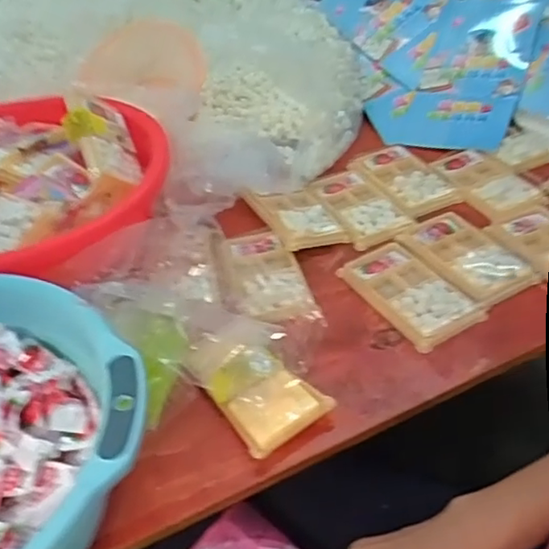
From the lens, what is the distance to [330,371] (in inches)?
21.85

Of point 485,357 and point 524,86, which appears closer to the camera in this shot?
point 485,357

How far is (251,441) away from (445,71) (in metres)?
0.62

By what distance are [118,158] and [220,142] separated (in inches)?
5.73

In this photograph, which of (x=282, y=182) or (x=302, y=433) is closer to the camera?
(x=302, y=433)

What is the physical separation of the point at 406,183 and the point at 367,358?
10.26 inches

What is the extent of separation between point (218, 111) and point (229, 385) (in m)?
0.43

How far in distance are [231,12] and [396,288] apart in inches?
20.59

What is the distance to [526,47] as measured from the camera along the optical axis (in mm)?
829

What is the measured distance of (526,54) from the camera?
825 mm

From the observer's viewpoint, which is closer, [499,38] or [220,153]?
[220,153]

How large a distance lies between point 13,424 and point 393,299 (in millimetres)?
354

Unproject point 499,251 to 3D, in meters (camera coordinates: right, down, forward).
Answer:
(0.231, -0.024, 0.640)

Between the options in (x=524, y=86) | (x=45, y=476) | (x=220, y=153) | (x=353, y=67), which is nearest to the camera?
(x=45, y=476)

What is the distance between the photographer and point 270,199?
72.4cm

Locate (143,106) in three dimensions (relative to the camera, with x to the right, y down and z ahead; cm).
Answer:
(-15.4, -19.7, 73.1)

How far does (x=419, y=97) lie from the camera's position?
866mm

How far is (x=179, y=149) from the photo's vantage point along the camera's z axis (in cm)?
69.9

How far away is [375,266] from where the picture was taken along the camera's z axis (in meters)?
0.64

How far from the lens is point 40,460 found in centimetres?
45.2

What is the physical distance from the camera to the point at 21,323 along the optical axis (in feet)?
1.72

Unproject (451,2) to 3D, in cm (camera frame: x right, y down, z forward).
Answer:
(25.5, -39.3, 90.2)

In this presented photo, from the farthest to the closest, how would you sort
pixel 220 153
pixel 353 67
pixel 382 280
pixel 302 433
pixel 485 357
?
1. pixel 353 67
2. pixel 220 153
3. pixel 382 280
4. pixel 485 357
5. pixel 302 433
